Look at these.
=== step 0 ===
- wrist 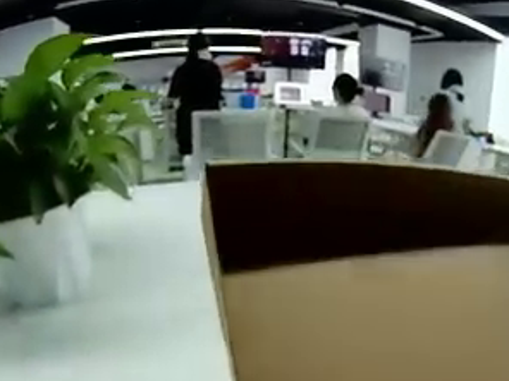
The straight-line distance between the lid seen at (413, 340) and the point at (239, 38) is 6.8 m.
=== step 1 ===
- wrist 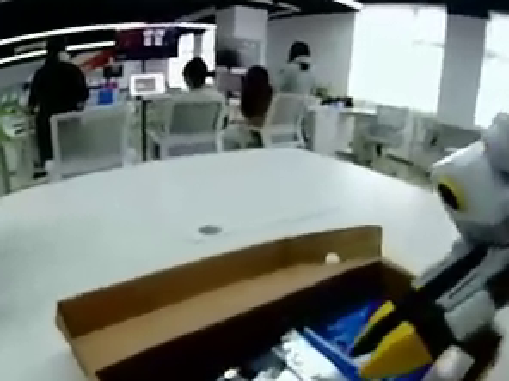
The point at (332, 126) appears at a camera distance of 4.3 m.
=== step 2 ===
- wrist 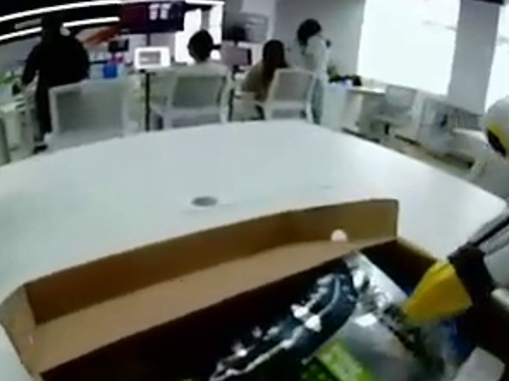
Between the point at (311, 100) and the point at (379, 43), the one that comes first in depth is the point at (311, 100).
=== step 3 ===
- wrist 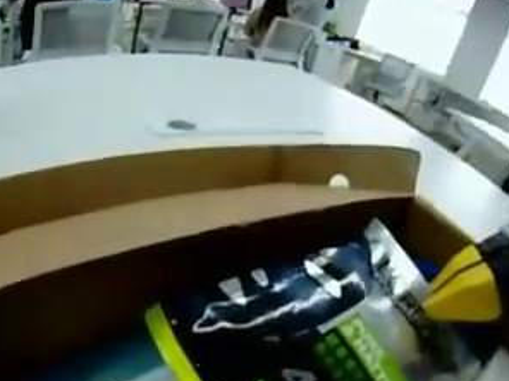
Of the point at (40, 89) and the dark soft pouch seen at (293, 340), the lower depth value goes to the dark soft pouch seen at (293, 340).
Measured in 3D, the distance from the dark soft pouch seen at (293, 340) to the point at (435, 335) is 0.1 m.
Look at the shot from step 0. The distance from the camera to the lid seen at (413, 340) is 0.2 m.
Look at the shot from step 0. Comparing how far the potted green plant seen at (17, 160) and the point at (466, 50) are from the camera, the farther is the point at (466, 50).
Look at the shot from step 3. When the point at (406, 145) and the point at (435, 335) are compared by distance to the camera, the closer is the point at (435, 335).
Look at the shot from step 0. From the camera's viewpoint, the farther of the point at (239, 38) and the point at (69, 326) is the point at (239, 38).
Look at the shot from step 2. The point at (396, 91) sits 4.3 m from the camera.
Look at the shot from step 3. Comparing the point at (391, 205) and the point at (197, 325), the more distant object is the point at (391, 205).
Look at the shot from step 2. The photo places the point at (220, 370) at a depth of 0.2 m.
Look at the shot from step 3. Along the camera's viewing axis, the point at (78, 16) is 1.6 m out.
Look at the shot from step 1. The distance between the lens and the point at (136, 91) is 3.2 m.
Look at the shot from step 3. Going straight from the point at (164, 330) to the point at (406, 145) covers 0.7 m.
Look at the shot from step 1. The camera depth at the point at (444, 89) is 4.2 m.
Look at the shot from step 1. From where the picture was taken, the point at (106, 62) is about 6.1 m away.
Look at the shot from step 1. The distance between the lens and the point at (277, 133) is 3.2 m.
